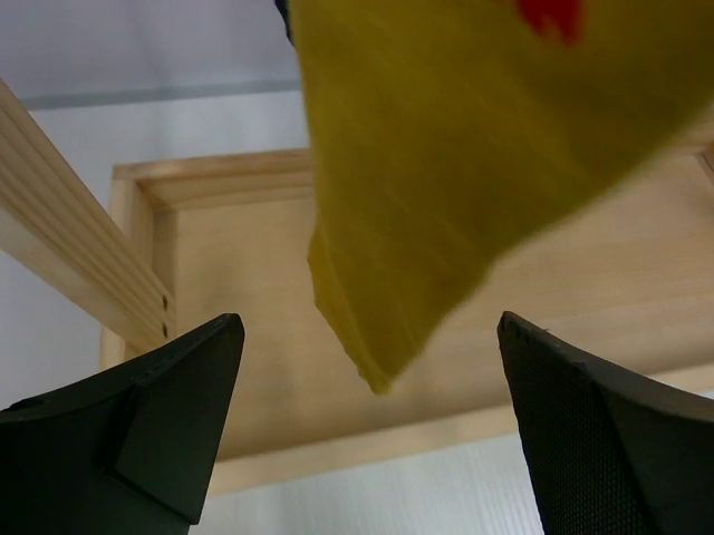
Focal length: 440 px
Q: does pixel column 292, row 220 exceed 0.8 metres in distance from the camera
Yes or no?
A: No
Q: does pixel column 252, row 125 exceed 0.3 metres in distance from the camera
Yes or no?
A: Yes
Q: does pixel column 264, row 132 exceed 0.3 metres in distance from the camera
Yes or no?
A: Yes
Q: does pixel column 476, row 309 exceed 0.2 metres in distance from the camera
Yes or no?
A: Yes
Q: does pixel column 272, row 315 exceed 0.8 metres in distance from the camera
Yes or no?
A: No
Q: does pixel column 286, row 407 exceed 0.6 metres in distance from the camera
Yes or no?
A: No
